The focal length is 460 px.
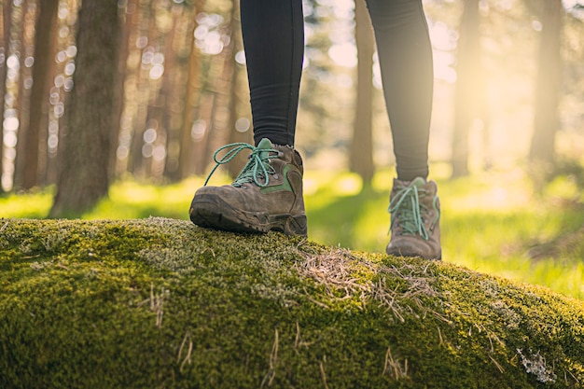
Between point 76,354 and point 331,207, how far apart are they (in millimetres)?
5700

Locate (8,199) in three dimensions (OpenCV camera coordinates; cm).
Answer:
(-494, 8, 808)

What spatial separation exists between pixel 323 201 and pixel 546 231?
370 centimetres

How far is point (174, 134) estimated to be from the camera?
1955 centimetres

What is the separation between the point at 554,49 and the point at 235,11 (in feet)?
25.1

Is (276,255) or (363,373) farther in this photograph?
(276,255)

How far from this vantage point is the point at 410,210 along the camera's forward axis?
7.12 feet

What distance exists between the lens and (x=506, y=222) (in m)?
4.81

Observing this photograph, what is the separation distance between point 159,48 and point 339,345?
19637mm

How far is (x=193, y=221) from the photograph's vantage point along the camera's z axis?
1658 millimetres

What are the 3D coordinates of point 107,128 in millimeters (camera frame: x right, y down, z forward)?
(-2366, -850, 5945)

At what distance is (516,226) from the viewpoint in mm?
4621

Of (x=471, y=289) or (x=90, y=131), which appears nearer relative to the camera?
(x=471, y=289)

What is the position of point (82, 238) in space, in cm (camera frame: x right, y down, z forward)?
(-69, 14, 152)

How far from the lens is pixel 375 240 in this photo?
431 cm

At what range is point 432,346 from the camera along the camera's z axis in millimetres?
1323

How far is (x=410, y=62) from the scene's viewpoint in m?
2.20

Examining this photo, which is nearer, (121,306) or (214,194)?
(121,306)

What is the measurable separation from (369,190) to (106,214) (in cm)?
462

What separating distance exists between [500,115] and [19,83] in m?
21.7

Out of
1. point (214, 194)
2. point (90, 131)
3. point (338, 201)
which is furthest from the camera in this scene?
point (338, 201)

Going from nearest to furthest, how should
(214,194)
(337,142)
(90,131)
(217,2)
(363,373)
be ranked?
(363,373), (214,194), (90,131), (217,2), (337,142)

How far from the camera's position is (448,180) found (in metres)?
11.1
